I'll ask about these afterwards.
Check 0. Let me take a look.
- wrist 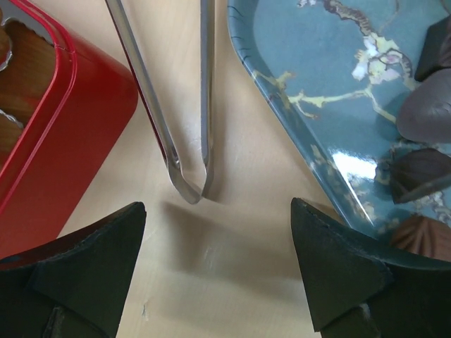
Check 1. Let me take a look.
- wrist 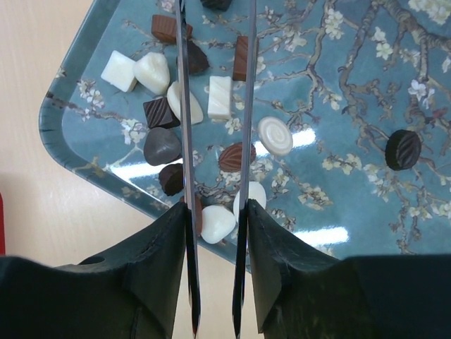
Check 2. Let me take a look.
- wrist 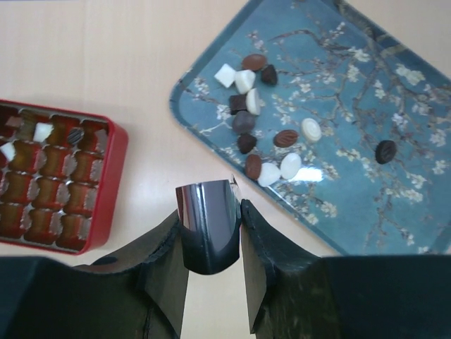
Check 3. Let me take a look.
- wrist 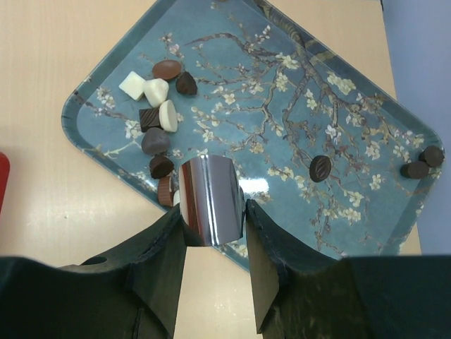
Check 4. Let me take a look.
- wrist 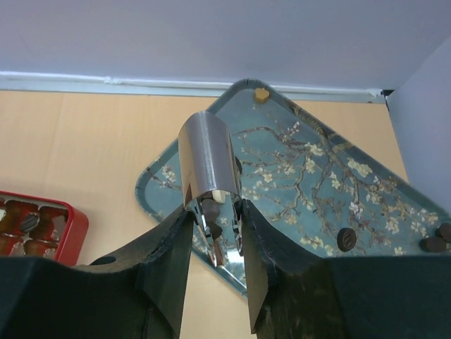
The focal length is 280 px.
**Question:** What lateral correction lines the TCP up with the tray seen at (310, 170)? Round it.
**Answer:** 6 inches to the right

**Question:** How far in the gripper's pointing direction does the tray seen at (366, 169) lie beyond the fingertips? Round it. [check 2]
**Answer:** 7 inches

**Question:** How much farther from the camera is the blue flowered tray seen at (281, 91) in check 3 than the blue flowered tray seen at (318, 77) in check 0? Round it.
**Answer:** 9 inches

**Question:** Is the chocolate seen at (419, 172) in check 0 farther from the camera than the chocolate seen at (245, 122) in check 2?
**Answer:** No

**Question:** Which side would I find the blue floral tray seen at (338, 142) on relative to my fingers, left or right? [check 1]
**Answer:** Right

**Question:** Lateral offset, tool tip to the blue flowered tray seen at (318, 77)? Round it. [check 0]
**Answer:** 2 inches to the right

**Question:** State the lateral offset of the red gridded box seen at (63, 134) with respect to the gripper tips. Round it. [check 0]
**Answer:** 3 inches to the left

